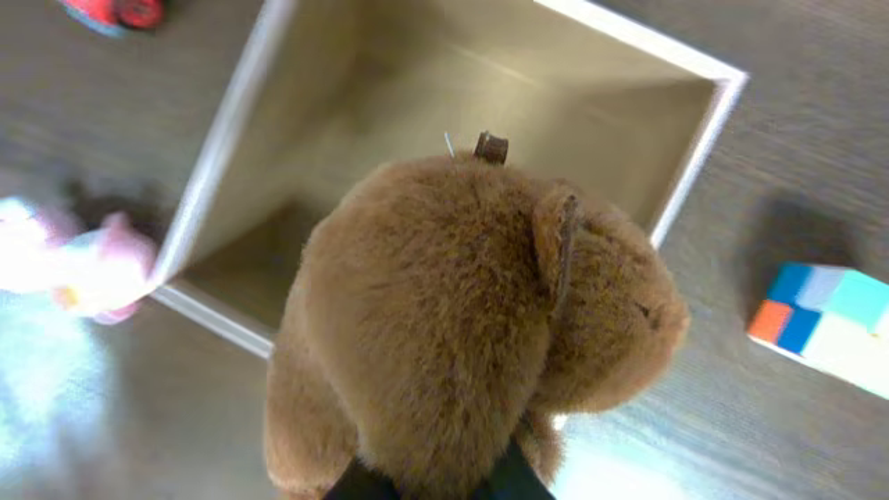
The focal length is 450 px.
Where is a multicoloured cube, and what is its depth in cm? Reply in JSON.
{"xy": [823, 317], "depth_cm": 22.3}
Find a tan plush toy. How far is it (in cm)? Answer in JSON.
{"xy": [486, 317], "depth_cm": 7.5}
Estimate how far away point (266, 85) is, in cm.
21.2
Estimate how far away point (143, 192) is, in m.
0.311
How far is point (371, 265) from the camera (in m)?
0.080
